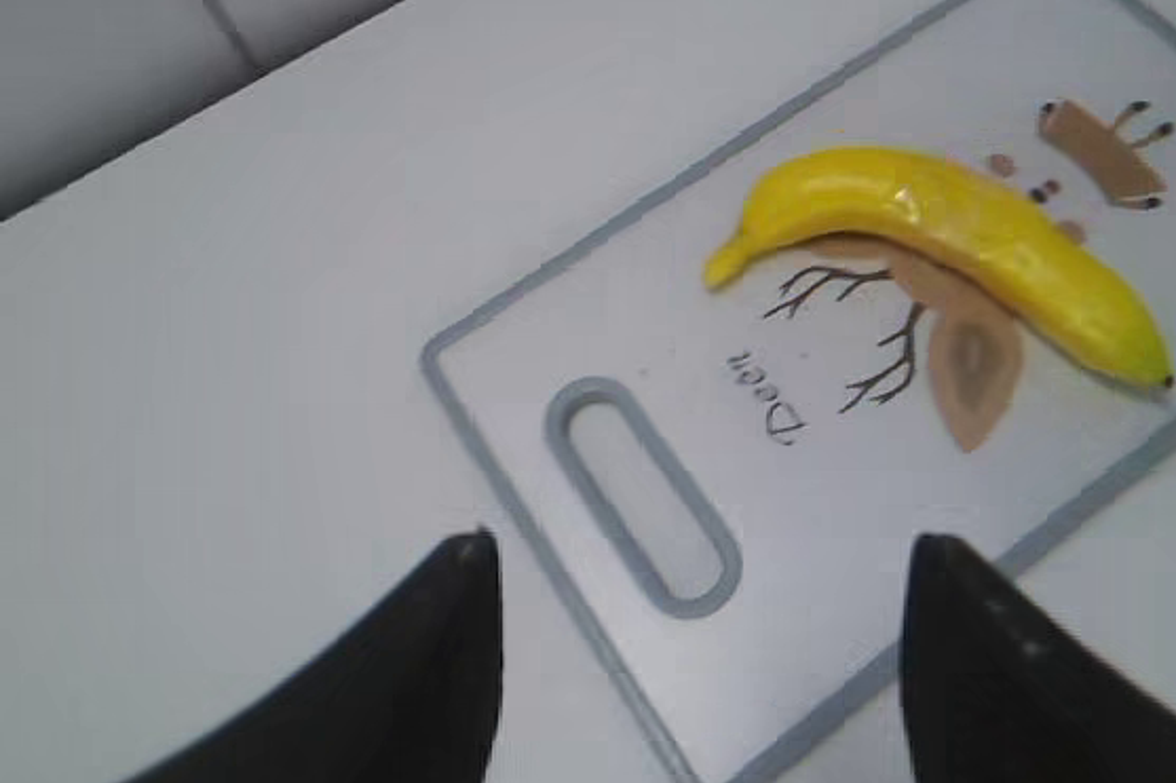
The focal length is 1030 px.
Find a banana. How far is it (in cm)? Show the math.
Position in the image: (921, 201)
Opposite edges: (747, 205), (1136, 294)
Size in the image = √((1136 - 747)² + (294 - 205)²) = 399 px
Physical size ≈ 15.6 cm
Distance from the camera = focal length × physical size / size in the image = 1030 × 15.6 / 399 = 40.3 cm
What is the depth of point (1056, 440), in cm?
40.7
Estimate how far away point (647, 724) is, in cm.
38.2
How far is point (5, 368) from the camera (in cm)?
48.3
